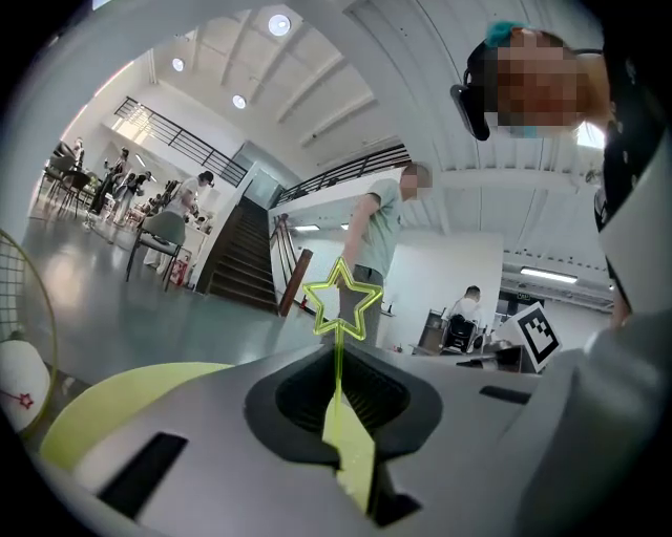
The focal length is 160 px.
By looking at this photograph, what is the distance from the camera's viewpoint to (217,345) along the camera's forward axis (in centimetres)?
97.2

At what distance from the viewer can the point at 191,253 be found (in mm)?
1667

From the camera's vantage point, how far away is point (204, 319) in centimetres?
120.2

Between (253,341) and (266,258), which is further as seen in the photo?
(266,258)

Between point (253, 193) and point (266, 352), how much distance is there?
260.65 inches

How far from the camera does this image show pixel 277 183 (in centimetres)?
666.8

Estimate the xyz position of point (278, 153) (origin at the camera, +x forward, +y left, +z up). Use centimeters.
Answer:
(531.1, 230.8, 455.5)

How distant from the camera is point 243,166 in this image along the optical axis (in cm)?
507.0

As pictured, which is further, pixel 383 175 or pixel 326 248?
pixel 326 248

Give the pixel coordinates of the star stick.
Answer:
[339, 307]

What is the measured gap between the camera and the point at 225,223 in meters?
1.81

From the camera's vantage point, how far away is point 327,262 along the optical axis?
13.083 ft

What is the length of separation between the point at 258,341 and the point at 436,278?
2622mm

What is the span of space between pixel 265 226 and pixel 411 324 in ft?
15.41

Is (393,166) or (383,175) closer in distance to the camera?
(383,175)

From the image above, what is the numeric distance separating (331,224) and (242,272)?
2625 mm

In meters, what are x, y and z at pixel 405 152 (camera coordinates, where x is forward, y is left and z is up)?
(2.343, -1.233, 2.068)

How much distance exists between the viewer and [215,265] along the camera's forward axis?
1.86 meters
